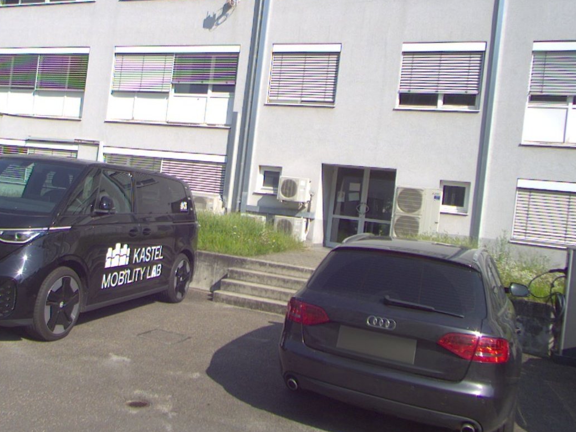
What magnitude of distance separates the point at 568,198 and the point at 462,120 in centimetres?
283

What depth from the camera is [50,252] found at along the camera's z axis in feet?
16.4

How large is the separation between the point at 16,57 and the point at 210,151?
835cm

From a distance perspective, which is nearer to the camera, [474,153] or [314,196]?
[474,153]

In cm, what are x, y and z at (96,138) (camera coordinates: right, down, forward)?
(-608, -238, 1667)

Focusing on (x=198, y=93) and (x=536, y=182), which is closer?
(x=536, y=182)

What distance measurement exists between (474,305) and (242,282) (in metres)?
5.42

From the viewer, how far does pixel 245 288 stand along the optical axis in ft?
29.0

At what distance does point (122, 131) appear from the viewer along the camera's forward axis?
1643 cm

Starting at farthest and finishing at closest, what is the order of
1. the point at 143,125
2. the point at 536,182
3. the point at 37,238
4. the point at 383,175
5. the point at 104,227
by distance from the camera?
the point at 383,175 > the point at 143,125 > the point at 536,182 > the point at 104,227 > the point at 37,238

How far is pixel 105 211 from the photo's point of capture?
586cm

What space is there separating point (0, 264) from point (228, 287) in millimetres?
4507

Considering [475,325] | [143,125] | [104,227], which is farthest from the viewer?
[143,125]

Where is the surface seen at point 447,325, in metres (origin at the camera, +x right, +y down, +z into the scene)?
(1.01, 0.68, 3.76)

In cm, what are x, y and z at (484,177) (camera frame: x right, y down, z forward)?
(452, -88, 1366)

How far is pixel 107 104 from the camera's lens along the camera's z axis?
16625 mm

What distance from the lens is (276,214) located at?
15.0m

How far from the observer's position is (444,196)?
46.0 feet

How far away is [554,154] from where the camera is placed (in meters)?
13.4

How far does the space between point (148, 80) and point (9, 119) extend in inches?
220

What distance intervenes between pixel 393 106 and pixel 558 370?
328 inches

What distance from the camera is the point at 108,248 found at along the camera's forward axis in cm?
593

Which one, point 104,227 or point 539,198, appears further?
point 539,198
